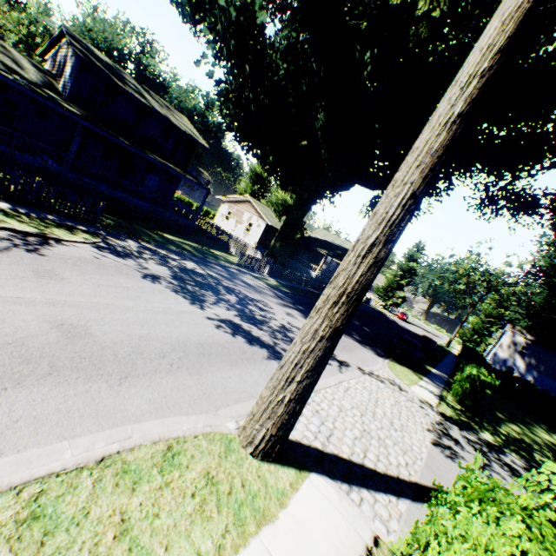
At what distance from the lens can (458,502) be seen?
3.68 meters

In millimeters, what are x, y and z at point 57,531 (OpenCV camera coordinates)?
(-2285, 2628, 2885)

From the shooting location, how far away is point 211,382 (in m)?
6.62

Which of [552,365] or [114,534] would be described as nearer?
[114,534]

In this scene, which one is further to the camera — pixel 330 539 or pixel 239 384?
pixel 239 384

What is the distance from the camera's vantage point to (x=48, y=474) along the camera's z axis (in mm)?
3295

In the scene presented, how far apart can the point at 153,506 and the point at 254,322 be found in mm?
8600

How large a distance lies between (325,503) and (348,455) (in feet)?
6.08

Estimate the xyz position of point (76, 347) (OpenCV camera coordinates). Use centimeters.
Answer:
(-403, 140, 557)

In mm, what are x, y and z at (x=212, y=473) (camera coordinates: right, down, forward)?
(-1026, 3050, 4348)

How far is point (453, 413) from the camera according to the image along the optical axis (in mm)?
13875

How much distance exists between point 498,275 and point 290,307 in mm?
39073

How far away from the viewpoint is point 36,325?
18.4 ft

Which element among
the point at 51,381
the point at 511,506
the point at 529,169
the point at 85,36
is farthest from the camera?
the point at 85,36

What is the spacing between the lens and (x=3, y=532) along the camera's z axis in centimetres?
269

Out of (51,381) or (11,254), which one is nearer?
(51,381)

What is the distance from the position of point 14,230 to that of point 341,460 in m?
11.7

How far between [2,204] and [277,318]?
12.0 metres

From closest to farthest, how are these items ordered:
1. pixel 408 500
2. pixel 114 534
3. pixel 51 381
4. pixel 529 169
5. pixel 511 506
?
pixel 114 534
pixel 511 506
pixel 51 381
pixel 408 500
pixel 529 169

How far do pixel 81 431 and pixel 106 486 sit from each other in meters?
1.03

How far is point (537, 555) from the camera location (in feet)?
9.43

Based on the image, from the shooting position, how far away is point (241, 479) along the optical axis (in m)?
4.49

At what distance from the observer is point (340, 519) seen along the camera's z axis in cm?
472
